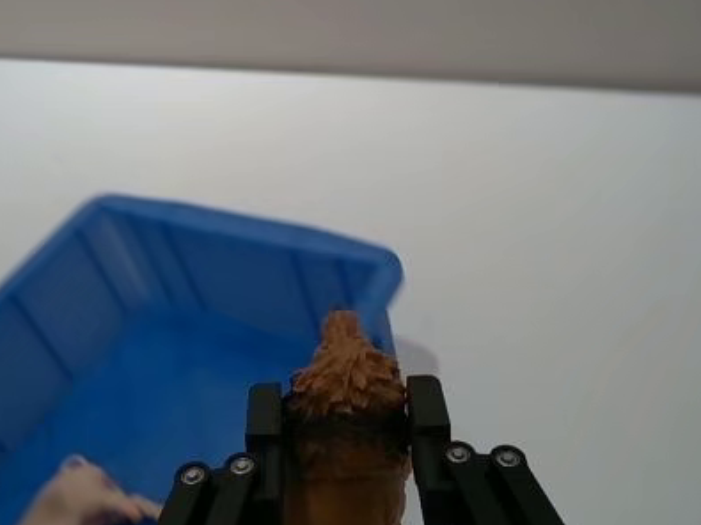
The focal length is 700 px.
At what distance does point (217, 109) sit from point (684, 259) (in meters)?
0.356

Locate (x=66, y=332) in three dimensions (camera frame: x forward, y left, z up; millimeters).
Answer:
(349, 143, -35)

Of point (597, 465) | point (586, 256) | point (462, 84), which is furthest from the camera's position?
point (462, 84)

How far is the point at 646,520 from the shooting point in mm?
267

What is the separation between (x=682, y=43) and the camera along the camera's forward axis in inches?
16.97

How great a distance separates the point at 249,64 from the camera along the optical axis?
58.8cm

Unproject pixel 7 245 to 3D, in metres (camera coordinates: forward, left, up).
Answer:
(0.474, 0.237, 0.012)

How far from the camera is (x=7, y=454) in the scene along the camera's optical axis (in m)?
0.331

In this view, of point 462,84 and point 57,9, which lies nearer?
point 462,84

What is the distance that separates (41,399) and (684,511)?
0.943ft

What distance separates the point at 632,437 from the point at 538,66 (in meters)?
0.283

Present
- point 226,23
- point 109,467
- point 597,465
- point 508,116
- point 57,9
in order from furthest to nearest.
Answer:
1. point 57,9
2. point 226,23
3. point 508,116
4. point 109,467
5. point 597,465

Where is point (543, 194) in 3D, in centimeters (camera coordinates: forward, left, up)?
(40.6, -11.1, 4.0)

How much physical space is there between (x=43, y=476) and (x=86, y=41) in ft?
1.511

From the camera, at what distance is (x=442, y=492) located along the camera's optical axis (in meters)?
0.148

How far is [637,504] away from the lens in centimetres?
27.2

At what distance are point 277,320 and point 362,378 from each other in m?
0.188

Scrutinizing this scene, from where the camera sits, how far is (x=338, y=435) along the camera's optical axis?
165 millimetres

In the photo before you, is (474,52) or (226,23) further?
(226,23)

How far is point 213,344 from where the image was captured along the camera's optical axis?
14.31 inches

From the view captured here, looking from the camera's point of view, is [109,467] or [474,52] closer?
[109,467]

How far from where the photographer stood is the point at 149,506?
0.297 meters

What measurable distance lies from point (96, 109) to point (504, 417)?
1.466 feet
